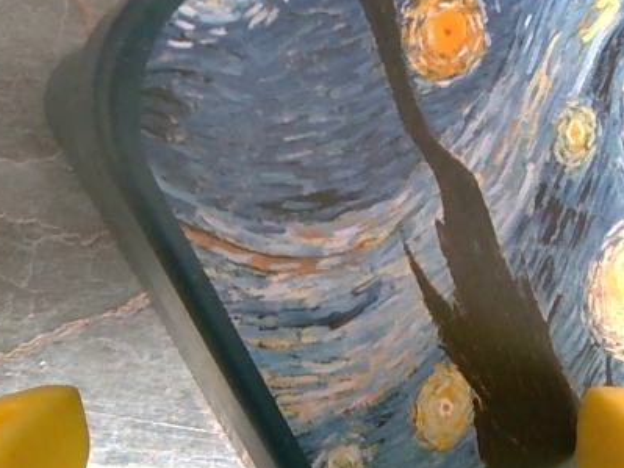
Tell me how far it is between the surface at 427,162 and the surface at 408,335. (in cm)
about 2.1 cm
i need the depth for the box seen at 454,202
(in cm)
about 7.4 cm
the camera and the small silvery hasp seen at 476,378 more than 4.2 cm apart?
This photo doesn't show any small silvery hasp.
